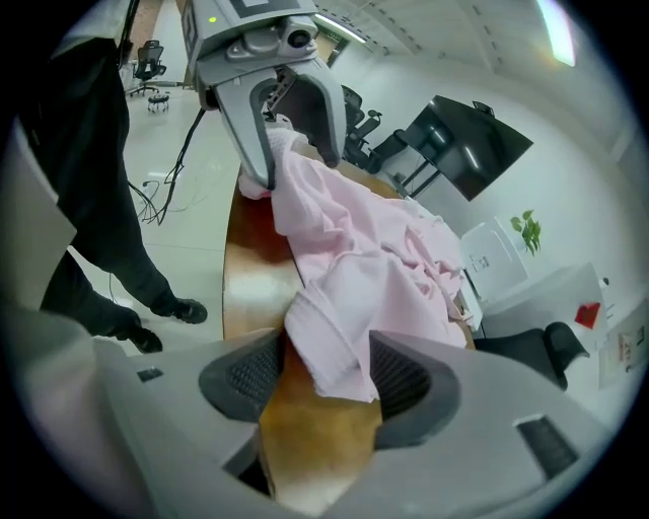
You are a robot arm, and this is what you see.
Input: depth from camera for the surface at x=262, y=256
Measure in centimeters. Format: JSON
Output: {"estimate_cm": 15.2}
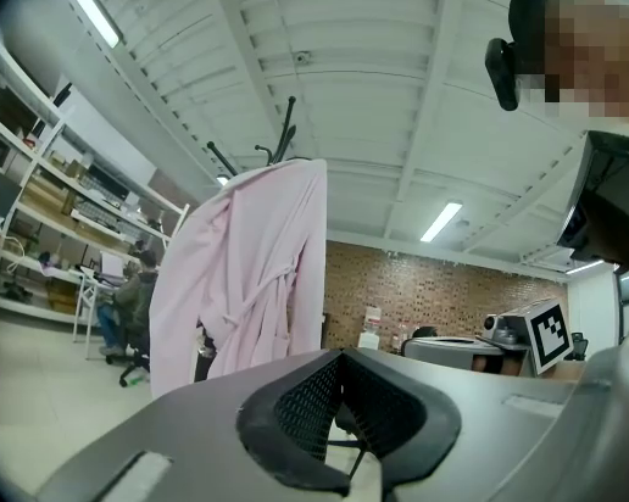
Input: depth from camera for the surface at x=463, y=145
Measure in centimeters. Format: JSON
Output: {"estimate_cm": 134.3}
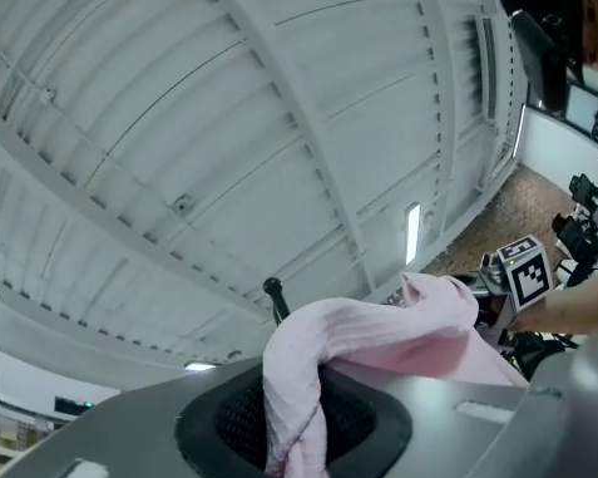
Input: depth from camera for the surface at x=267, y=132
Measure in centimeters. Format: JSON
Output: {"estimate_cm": 119.6}
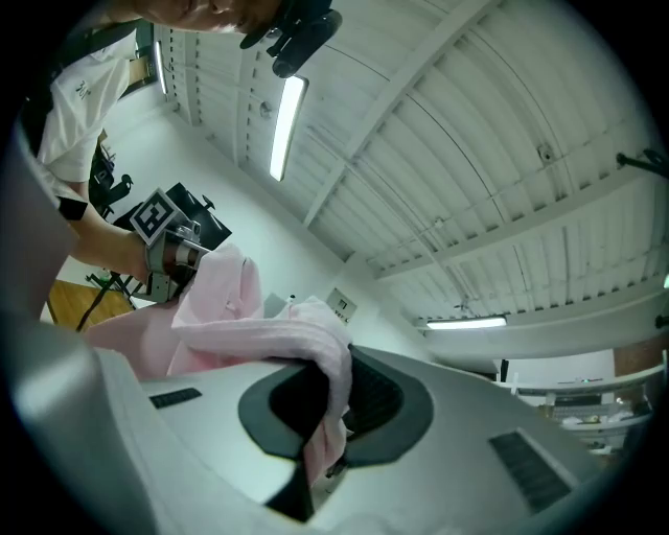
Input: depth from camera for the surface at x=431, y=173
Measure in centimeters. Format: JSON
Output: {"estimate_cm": 115.7}
